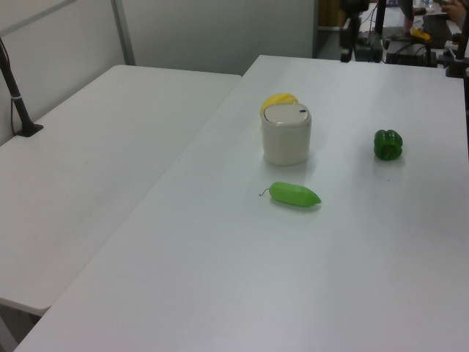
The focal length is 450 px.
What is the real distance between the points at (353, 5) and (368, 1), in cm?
3.8
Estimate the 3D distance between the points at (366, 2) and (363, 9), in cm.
1.6
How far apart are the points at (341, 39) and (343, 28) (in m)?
0.03
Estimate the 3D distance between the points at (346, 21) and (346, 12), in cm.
2.0
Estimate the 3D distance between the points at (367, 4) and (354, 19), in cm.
4.3
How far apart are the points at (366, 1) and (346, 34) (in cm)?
8.7
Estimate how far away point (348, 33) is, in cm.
107.8
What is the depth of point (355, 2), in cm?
106.4
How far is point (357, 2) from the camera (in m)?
1.06
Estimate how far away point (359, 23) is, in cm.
112.2
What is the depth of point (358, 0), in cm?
106.1
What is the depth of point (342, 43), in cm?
111.5
